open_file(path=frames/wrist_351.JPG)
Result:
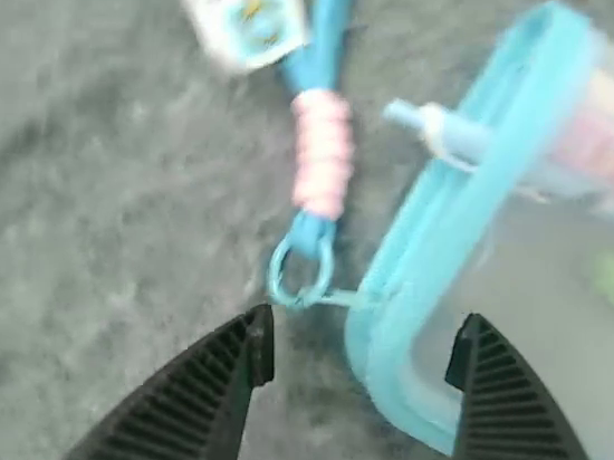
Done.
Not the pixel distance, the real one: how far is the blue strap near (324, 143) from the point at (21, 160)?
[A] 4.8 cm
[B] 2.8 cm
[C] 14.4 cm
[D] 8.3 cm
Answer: [D]
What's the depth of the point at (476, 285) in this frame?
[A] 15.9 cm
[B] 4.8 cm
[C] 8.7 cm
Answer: [A]
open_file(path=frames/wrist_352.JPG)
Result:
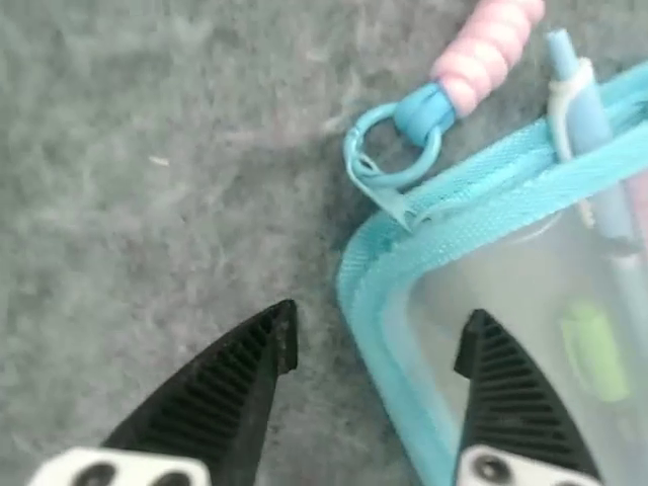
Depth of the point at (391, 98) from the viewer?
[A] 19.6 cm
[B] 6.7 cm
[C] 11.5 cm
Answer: [C]
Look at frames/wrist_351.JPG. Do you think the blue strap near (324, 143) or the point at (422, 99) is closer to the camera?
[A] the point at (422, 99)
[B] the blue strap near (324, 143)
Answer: [B]
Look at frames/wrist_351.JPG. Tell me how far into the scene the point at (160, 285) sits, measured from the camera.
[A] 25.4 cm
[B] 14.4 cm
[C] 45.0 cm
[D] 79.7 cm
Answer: [B]
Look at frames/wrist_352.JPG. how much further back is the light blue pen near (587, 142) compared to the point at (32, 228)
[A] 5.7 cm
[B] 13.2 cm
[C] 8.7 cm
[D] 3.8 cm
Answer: [D]
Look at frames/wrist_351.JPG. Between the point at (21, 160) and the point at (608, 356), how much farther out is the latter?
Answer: 2.5 cm
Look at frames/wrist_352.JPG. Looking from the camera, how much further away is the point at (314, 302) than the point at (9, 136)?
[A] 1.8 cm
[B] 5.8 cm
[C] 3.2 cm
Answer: [C]
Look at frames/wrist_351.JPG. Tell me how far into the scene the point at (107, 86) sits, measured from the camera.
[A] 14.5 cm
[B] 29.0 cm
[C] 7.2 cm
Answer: [A]
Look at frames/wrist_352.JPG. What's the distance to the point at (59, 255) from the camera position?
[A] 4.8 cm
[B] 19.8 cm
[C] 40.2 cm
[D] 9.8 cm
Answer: [D]
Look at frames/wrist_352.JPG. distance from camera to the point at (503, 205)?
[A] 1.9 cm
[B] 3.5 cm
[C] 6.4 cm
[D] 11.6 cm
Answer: [D]
